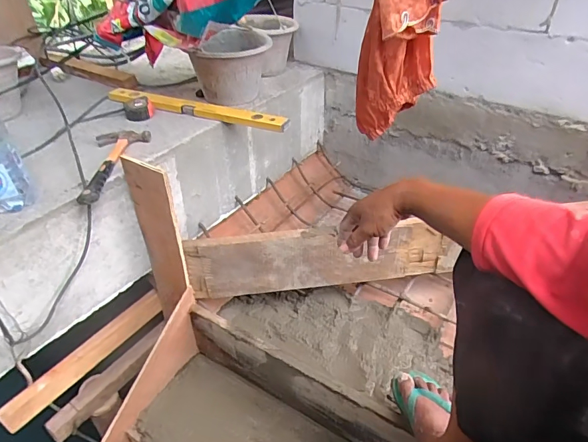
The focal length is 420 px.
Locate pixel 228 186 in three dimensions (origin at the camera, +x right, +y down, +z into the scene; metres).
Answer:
(-0.196, -0.104, 1.249)

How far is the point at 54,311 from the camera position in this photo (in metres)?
0.901

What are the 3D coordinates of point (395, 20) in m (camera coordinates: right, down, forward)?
(0.134, -0.266, 0.553)

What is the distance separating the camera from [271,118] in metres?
1.084

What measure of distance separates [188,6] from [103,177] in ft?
1.281

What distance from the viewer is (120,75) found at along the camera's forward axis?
1.329 meters

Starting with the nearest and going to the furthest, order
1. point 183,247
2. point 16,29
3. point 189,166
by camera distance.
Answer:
point 183,247
point 189,166
point 16,29

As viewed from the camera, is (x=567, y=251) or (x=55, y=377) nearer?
(x=567, y=251)

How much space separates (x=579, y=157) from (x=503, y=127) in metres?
0.207

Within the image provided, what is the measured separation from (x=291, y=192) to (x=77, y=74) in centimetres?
82.0

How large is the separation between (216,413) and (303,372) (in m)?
0.275

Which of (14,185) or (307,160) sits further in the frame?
(307,160)

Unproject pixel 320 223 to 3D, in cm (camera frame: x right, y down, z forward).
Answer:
(9.7, 0.8, 150.6)

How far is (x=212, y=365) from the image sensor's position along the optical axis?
112.6cm

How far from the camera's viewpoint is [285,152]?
1454 millimetres

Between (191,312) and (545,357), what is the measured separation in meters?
0.819

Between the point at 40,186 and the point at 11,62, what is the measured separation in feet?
1.470

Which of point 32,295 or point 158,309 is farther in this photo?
point 158,309

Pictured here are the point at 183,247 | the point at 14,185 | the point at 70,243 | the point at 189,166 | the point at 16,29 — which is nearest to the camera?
the point at 14,185

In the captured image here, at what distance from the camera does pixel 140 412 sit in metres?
1.028

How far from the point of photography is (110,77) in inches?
52.69

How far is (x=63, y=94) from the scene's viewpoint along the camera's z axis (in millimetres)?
1268

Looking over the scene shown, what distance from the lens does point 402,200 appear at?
58.5 cm
